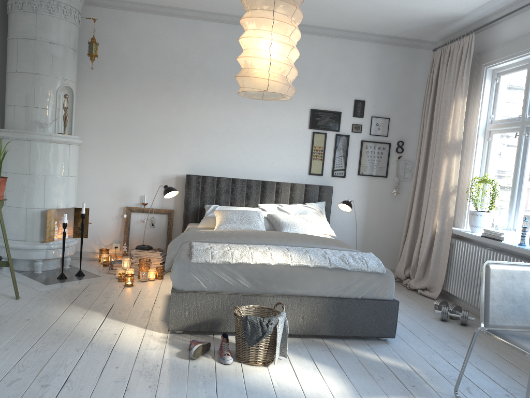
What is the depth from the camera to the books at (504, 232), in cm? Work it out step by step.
Edge pixels: (483, 231), (520, 235)
Actual span across the view ≈ 33.0 cm
Span in the image = sqrt((520 - 483)^2 + (235 - 231)^2) = 37 px
Focal length ≈ 460 px
Distance = focal length * actual span / span in the image = 460 * 33.0 / 37 = 410.3 cm
